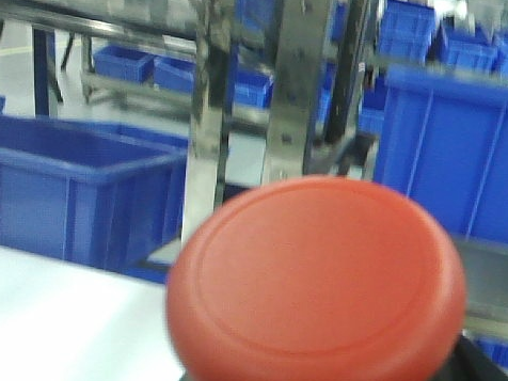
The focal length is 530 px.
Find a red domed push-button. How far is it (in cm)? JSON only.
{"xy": [317, 292], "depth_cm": 7.6}
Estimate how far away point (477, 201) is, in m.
0.51
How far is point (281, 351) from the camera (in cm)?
6.9
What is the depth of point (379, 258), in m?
0.08
